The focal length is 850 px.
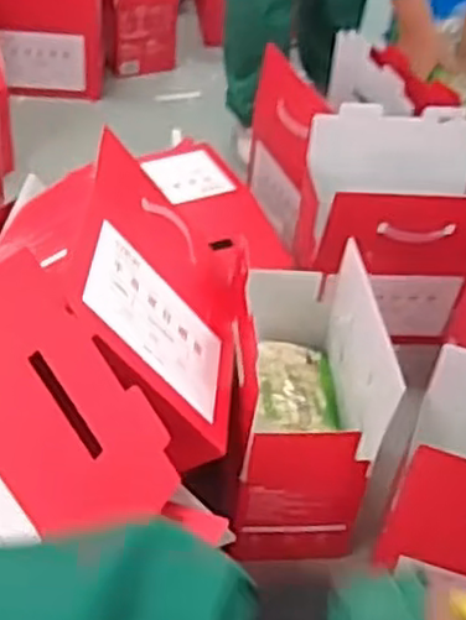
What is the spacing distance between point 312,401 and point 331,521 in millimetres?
176

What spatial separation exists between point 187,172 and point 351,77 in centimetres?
39.6

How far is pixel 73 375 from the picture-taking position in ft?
2.742

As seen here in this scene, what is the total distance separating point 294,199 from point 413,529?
0.828 metres

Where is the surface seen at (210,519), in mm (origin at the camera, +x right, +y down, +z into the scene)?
(-25, 230, 925)

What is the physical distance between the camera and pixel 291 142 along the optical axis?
5.528ft

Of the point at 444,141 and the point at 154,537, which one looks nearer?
the point at 154,537

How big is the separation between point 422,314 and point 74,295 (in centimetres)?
86.4

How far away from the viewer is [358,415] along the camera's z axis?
1185mm

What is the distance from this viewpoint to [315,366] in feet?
4.336

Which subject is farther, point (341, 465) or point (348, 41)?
point (348, 41)

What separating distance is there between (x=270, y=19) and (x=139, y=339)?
45.40 inches

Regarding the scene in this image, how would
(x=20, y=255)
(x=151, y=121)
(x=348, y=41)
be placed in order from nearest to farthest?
(x=20, y=255) → (x=348, y=41) → (x=151, y=121)

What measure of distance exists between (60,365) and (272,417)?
0.456 m

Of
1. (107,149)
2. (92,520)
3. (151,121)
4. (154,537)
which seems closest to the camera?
(154,537)

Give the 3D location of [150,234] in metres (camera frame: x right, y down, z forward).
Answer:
(-0.109, -0.099, 1.121)

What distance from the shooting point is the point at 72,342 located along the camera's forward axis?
33.80 inches

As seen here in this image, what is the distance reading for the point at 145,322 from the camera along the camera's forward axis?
99.7 cm

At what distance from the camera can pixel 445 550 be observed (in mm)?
1030

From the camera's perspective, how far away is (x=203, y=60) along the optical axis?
8.070ft

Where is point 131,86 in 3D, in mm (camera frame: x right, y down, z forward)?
(-279, -613, 2350)

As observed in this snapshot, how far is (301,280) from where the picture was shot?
137.0 cm

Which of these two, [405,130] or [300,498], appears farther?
[405,130]
